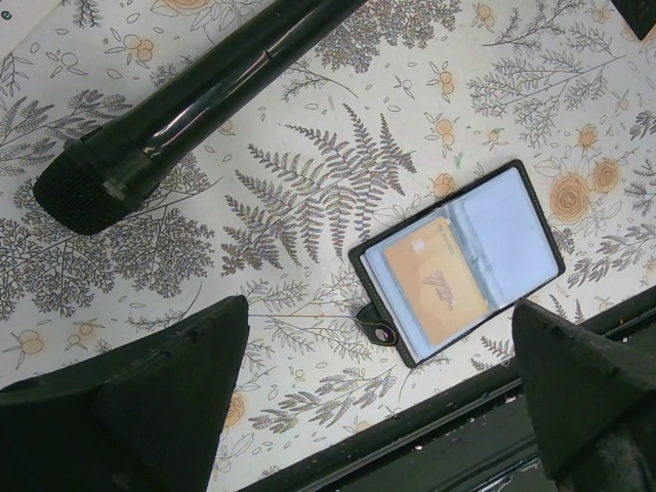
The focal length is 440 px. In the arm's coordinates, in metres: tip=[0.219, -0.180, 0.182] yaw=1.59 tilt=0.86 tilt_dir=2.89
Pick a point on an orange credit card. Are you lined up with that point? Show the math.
Orange credit card: pixel (424, 256)
Where the gripper would land, going straight down: (307, 263)
Gap right in the image ≈ 0.085 m
Gap up in the image ≈ 0.004 m
Image right, in the arm's axes = (cos(yaw), sin(yaw)) = (cos(1.59), sin(1.59)) = (-0.019, 1.000)
Image up, in the arm's axes = (-sin(yaw), cos(yaw)) = (-1.000, -0.019)
Move = gap right × image right + gap up × image up = 0.085 × (-0.019, 1.000) + 0.004 × (-1.000, -0.019) = (-0.006, 0.085) m
Goal = tip + move = (0.219, -0.180) + (-0.006, 0.085) = (0.213, -0.095) m
Length of the move = √((-0.006)² + 0.085²) = 0.085 m
Lined up (within 0.02 m)? 0.085 ≥ 0.02, so no
